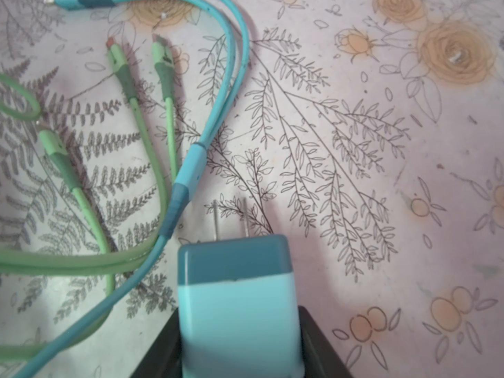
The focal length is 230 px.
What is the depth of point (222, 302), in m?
0.076
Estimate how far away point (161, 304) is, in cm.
10.3
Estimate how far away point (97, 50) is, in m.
0.136
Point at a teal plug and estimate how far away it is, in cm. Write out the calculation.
Pixel: (239, 327)
Edges: (180, 323), (298, 310)
Span in the image = sqrt((298 - 180)**2 + (323 - 310)**2) = 119 px
True span ~ 3.9 cm
Distance = focal length * true span / span in the image = 230 * 3.9 / 119 = 7.5 cm
